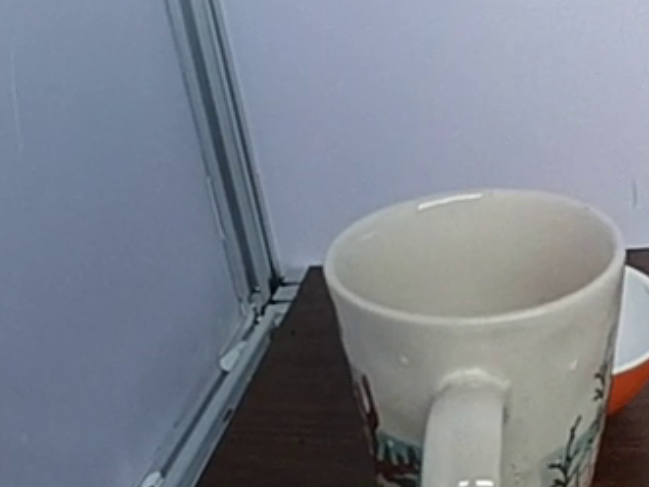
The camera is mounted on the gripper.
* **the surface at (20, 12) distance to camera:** 31.0 centimetres
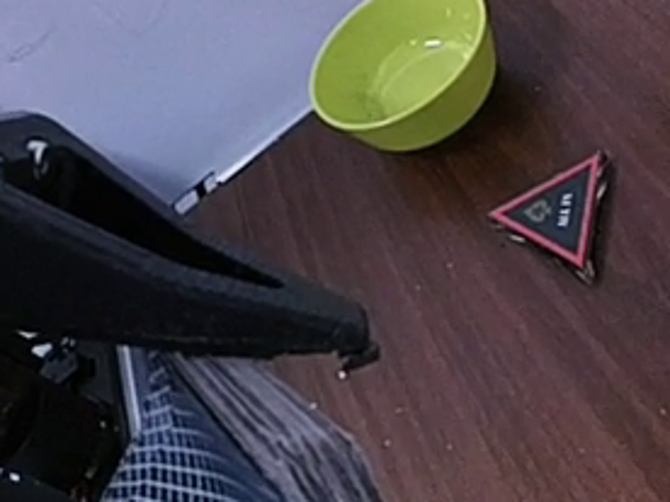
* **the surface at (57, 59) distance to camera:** 55.2 centimetres
